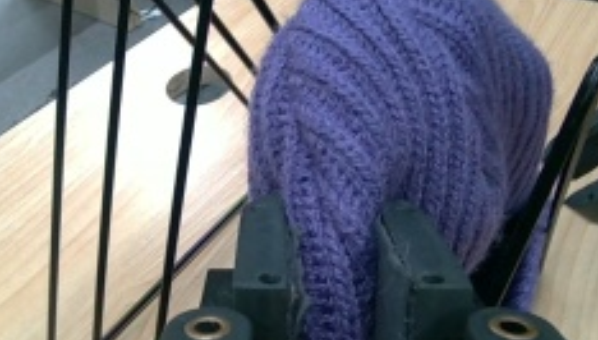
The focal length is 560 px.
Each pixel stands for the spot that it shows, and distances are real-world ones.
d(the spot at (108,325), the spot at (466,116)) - 8.9 in
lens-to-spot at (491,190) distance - 4.6 in
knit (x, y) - (338,274)
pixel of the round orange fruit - no round orange fruit in view
